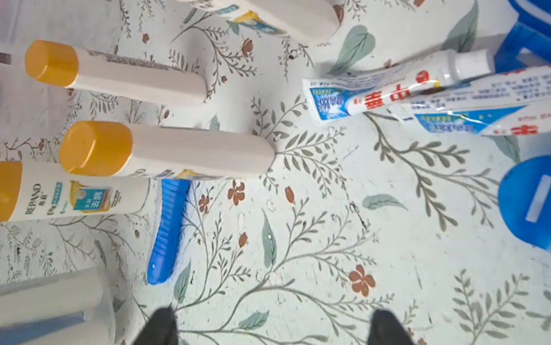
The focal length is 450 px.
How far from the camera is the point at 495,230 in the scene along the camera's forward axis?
20.1 cm

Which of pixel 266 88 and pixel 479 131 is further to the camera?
pixel 266 88

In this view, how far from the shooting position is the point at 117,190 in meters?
0.367

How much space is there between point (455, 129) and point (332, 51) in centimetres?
9.1

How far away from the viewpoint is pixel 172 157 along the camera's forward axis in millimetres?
232

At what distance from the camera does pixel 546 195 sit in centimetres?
17.7

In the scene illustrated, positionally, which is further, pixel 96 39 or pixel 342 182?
pixel 96 39

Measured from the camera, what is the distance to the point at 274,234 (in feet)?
0.947

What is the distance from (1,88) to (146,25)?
0.185 m

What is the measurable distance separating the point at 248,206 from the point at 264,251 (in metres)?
0.029

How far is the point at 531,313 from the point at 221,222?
0.193m

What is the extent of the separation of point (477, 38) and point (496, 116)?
0.137 ft

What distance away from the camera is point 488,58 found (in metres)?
0.188

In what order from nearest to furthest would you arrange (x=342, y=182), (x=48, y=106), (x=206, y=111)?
(x=342, y=182)
(x=206, y=111)
(x=48, y=106)

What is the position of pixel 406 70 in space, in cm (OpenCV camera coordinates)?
(6.2, -4.6, 20.9)

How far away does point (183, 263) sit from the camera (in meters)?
0.352

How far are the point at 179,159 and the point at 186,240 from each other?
4.99 inches

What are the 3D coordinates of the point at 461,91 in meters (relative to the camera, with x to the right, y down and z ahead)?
(0.079, -0.033, 0.189)

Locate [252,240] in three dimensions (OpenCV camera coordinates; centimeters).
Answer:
(-1.5, 3.8, 30.2)

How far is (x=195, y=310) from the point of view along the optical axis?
341 millimetres

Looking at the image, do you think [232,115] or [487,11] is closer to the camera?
[487,11]

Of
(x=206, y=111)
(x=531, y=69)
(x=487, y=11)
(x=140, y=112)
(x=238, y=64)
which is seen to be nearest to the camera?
(x=531, y=69)

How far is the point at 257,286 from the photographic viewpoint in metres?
0.298
